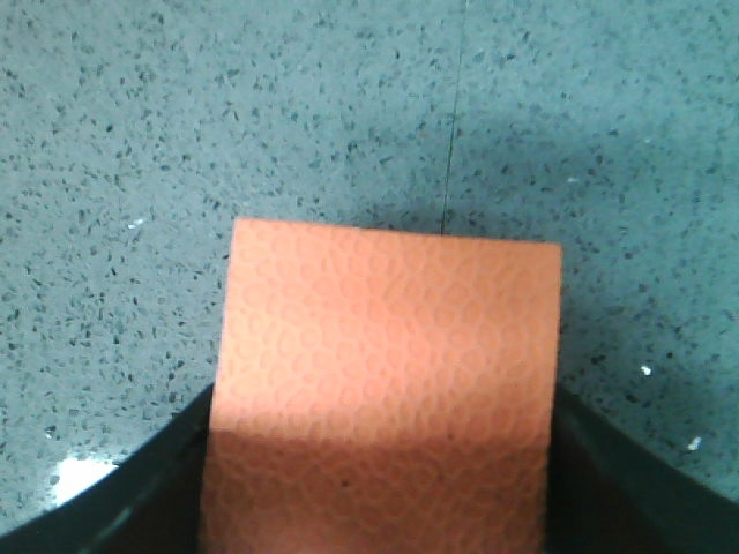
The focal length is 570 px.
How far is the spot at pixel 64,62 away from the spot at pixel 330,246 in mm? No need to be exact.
around 148 mm
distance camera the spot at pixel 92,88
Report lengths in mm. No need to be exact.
around 186 mm
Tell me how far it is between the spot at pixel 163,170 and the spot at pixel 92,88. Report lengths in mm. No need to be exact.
around 37 mm
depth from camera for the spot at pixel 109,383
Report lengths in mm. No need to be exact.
around 171 mm
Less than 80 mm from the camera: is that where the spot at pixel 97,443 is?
no
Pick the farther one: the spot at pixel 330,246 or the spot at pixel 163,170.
the spot at pixel 163,170
